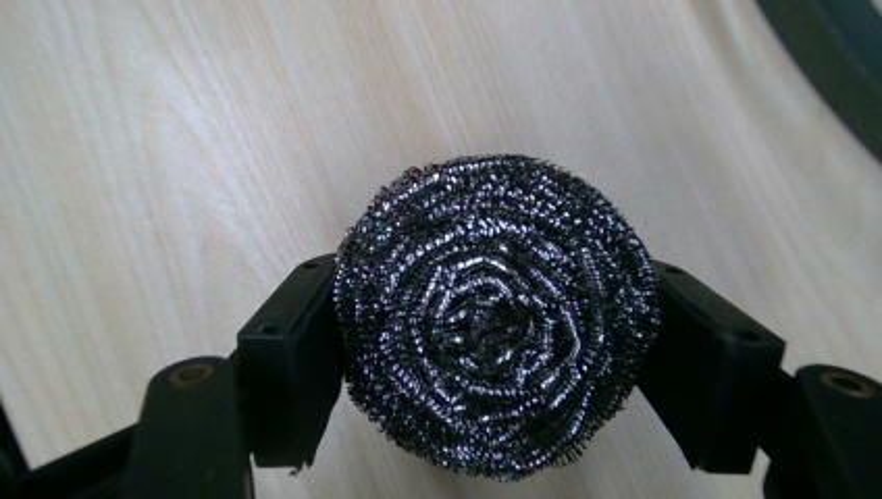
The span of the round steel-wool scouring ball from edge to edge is 6 centimeters.
